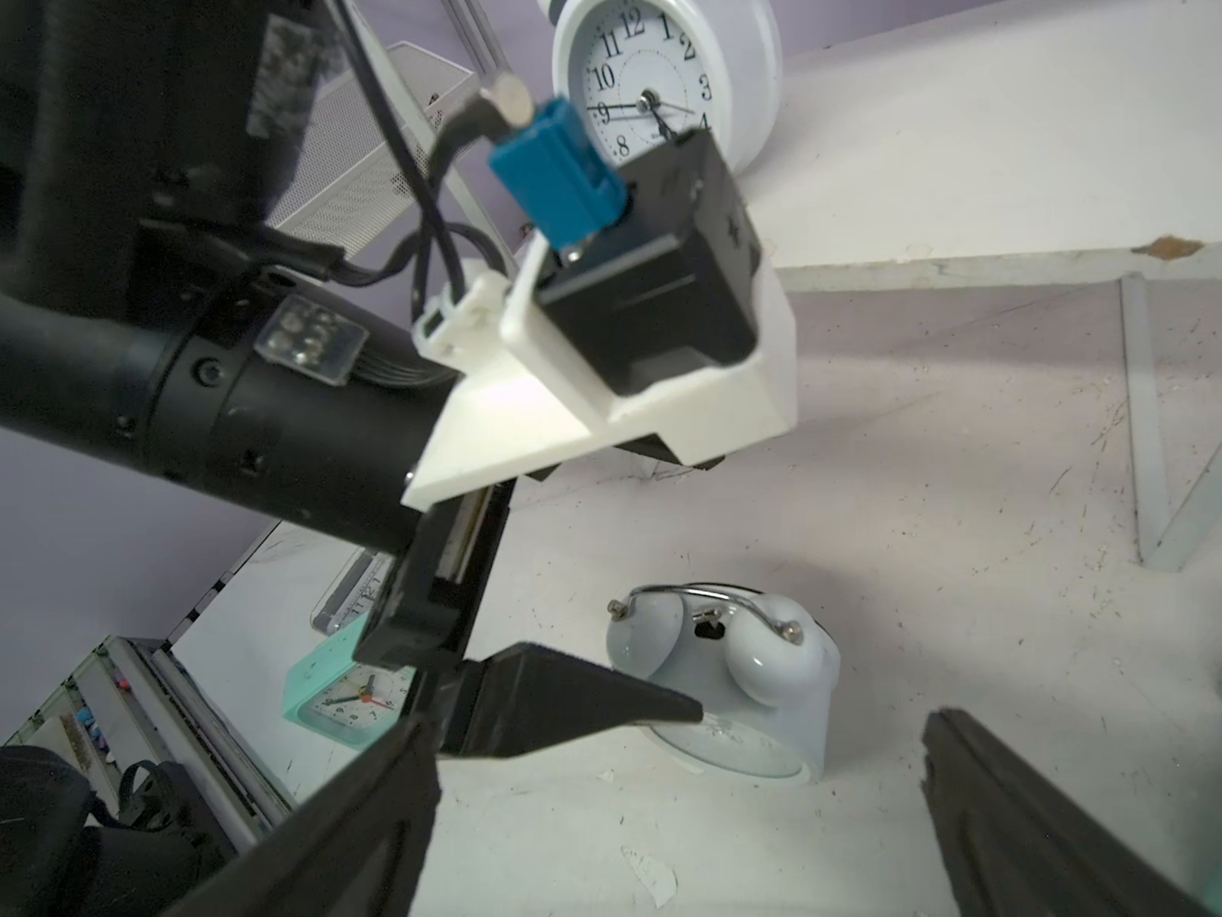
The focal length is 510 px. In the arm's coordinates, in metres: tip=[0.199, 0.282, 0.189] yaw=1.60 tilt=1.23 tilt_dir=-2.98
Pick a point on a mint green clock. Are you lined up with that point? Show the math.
Mint green clock: at (341, 695)
Spot straight below the gripper: (824, 861)
Gap right in the picture ~ -0.255 m
Gap up in the picture ~ 0.073 m
Picture right, in the arm's axes = (cos(yaw), sin(yaw)) = (cos(1.60), sin(1.60)) = (-0.029, 1.000)
Picture up, in the arm's axes = (-sin(yaw), cos(yaw)) = (-1.000, -0.029)
Move = gap right * picture right + gap up * picture up = -0.255 * (-0.029, 1.000) + 0.073 * (-1.000, -0.029) = (-0.066, -0.257) m
Goal = tip + move = (0.199, 0.282) + (-0.066, -0.257) = (0.133, 0.025) m
Length of the move = sqrt((-0.066)**2 + (-0.257)**2) = 0.265 m
Lined up (within 0.02 m)? 0.265 >= 0.02, so no
